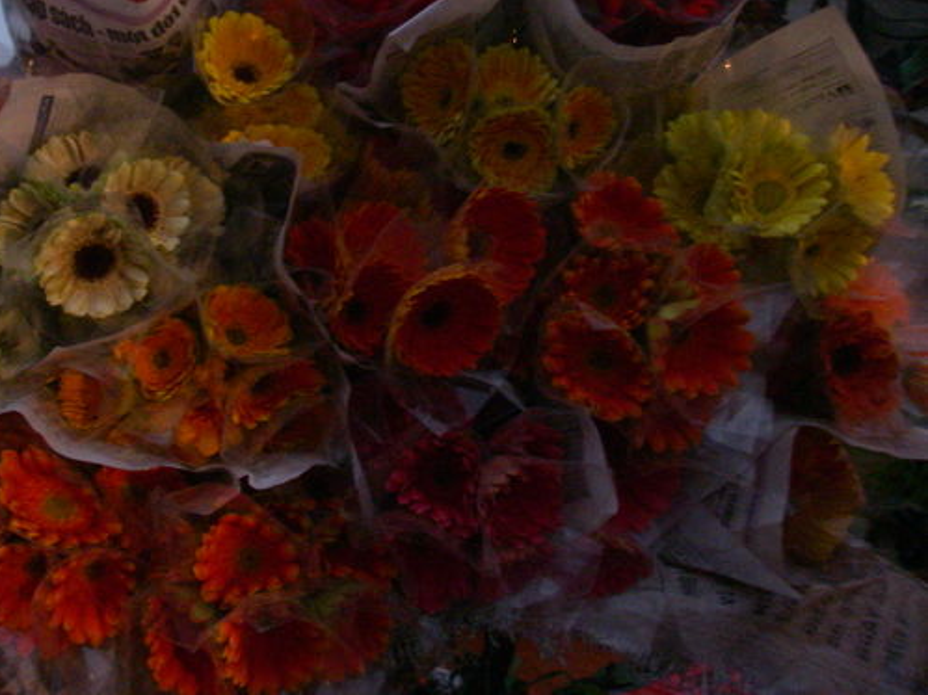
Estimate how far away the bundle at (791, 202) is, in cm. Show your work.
Opposite edges: (653, 190), (898, 190)
Physical size ~ 20.4 cm
Size in the image = 898 - 653 = 245 px
Focal length ~ 1330 px
Distance from the camera = focal length * physical size / size in the image = 1330 * 20.4 / 245 = 110.7 cm
